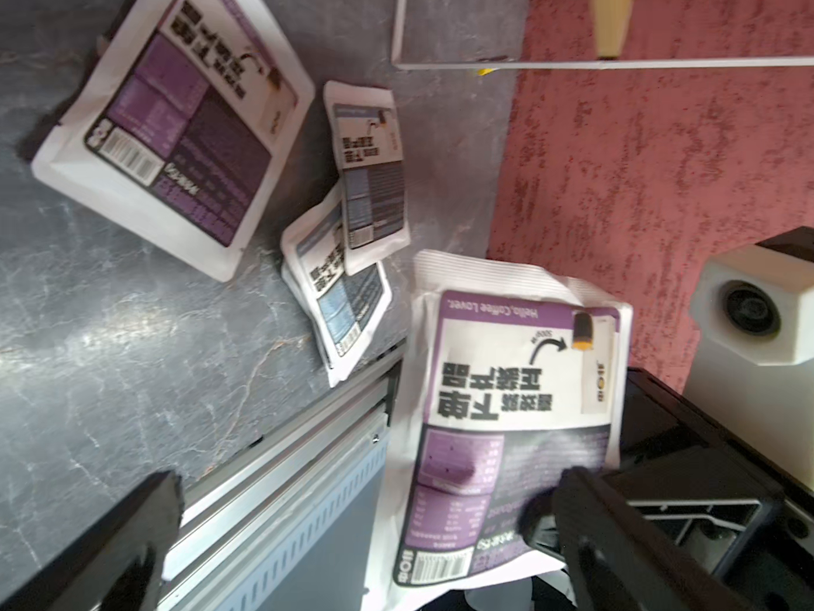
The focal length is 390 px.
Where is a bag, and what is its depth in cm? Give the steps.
Location: (510, 393)
Endpoints: (480, 586), (531, 266)
Apparent size = √((531 - 480)² + (586 - 266)²) = 324 px
Real size ≈ 10.7 cm
Distance from the camera = focal length × real size / apparent size = 390 × 10.7 / 324 = 12.9 cm
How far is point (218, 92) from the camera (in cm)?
18.3
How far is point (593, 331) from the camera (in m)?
0.14
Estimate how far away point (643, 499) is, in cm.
13.7
